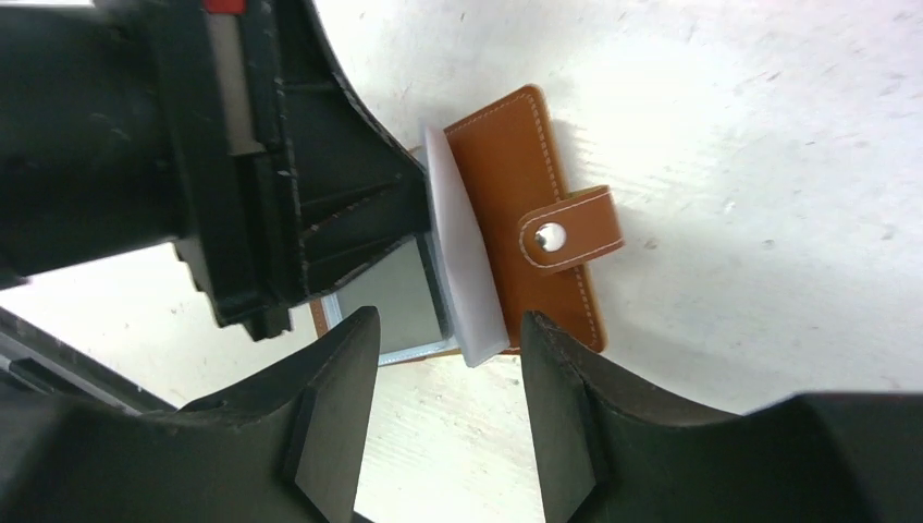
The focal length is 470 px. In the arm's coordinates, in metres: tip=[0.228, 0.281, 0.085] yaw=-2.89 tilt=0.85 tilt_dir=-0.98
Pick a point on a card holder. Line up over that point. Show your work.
Card holder: at (549, 226)
Where the gripper would land: (485, 298)
Gap right in the picture ≈ 0.025 m
Gap up in the picture ≈ 0.030 m
Picture right, in the arm's axes = (cos(yaw), sin(yaw)) = (cos(-2.89), sin(-2.89)) = (-0.969, -0.249)
Picture up, in the arm's axes = (-sin(yaw), cos(yaw)) = (0.249, -0.969)
Move = gap right · picture right + gap up · picture up = 0.025 · (-0.969, -0.249) + 0.030 · (0.249, -0.969) = (-0.017, -0.035) m
Goal = tip + move = (0.228, 0.281) + (-0.017, -0.035) = (0.211, 0.246) m
Distance to move = √((-0.017)² + (-0.035)²) = 0.039 m
Lined up before moving (within 0.02 m)? 0.039 ≥ 0.02, so no
